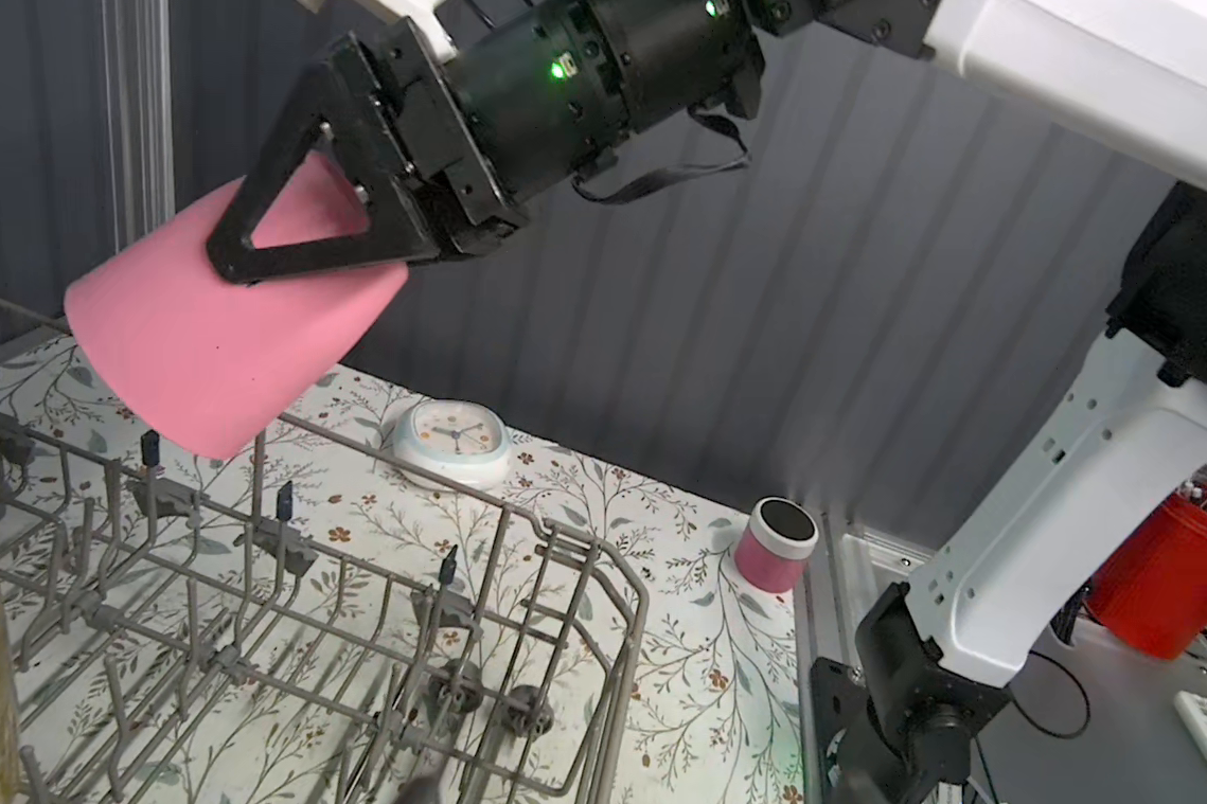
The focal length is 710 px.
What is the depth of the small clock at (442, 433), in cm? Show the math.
Physical span ~ 10.4 cm
Edge pixels: (399, 417), (511, 459)
Span in the image = sqrt((511 - 399)**2 + (459 - 417)**2) = 120 px
Depth = focal length * physical span / span in the image = 710 * 10.4 / 120 = 61.5 cm
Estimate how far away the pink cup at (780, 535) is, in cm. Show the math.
Physical span ~ 8.2 cm
Edge pixels: (756, 587), (795, 504)
Span in the image = sqrt((795 - 756)**2 + (587 - 504)**2) = 92 px
Depth = focal length * physical span / span in the image = 710 * 8.2 / 92 = 63.3 cm
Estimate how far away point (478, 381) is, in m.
0.78
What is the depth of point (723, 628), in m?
0.60
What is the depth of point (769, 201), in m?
0.65
